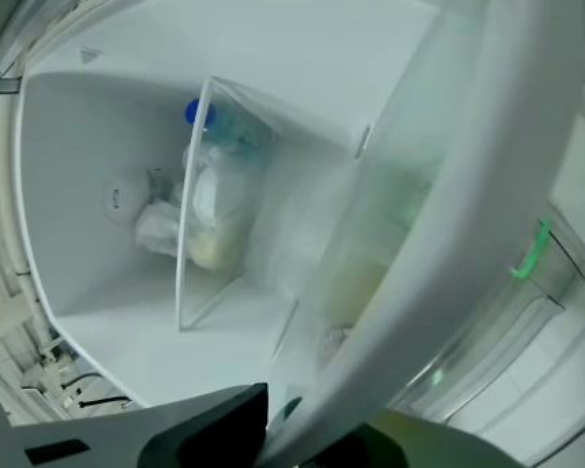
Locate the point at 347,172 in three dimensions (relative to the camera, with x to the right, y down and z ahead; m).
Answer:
(0.125, -0.143, 0.475)

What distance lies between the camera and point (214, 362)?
30.0cm

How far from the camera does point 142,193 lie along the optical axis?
39.2 centimetres

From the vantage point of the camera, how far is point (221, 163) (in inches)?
13.25

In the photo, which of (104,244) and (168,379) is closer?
(168,379)

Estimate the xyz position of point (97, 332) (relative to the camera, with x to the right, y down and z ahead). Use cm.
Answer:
(-35.8, 16.2, 25.4)

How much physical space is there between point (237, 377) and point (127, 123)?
1.687 feet

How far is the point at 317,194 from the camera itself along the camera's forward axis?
505 millimetres

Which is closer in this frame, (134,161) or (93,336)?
(93,336)

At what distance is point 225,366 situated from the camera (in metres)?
0.299

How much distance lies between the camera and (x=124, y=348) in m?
0.253

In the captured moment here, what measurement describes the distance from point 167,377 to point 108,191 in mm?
363

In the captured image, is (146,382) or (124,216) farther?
(124,216)

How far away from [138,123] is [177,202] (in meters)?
0.184

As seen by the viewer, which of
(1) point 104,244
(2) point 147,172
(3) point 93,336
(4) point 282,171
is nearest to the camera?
(3) point 93,336

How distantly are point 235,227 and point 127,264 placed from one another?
0.917ft

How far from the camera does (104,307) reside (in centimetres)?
30.8

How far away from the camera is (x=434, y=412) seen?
0.688 feet

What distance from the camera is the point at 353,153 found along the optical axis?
44.9 cm

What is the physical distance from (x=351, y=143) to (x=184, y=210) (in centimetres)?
31.3

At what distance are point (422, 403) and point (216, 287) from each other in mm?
510

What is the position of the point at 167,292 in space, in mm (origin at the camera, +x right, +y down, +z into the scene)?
(-297, 129, 421)

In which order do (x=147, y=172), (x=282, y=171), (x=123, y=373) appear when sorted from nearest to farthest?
(x=123, y=373) → (x=147, y=172) → (x=282, y=171)
